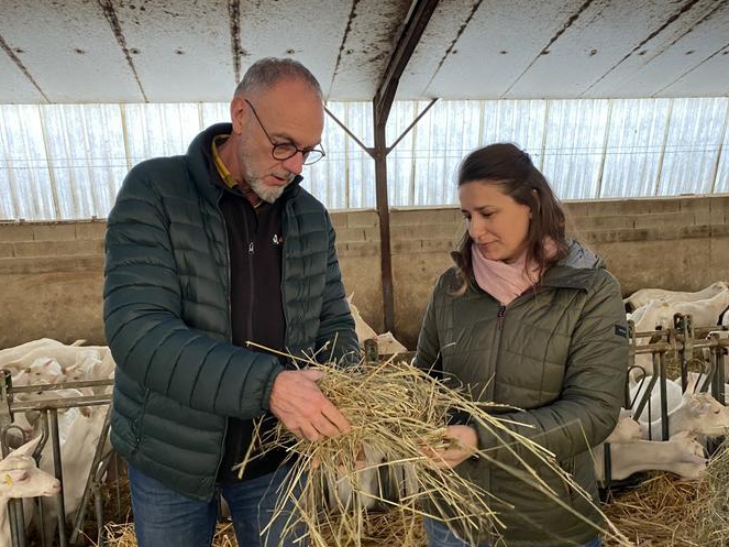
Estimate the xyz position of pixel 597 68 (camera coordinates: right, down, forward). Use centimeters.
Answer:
(277, -243, 666)

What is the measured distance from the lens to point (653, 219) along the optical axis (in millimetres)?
9031

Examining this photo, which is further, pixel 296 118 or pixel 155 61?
pixel 155 61

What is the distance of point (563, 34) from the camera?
5.55 metres

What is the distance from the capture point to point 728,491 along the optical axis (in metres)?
1.48

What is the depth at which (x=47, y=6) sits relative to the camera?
4434 millimetres

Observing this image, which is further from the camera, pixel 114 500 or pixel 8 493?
pixel 114 500

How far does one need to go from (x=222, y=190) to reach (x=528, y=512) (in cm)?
131

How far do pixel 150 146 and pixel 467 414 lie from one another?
742 cm

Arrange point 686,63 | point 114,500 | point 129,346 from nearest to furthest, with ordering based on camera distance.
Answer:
point 129,346 < point 114,500 < point 686,63

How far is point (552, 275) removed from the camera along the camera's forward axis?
1658mm

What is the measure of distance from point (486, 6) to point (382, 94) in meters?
1.90

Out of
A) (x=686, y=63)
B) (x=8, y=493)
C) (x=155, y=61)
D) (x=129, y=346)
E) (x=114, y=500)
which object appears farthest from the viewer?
(x=686, y=63)

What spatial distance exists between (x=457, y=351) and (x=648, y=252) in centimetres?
843

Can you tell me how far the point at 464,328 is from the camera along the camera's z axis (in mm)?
1800

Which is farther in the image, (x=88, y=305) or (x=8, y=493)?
(x=88, y=305)

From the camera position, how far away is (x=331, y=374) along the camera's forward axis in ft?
4.52

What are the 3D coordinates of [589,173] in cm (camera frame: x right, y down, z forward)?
(375, -166, 932)

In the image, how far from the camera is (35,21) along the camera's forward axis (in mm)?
4683

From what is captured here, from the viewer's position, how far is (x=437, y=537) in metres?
1.77

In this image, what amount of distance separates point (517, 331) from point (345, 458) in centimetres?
68

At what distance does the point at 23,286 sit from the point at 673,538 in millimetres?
7877

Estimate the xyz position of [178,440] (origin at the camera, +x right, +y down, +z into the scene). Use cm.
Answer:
(-52, 47, 156)
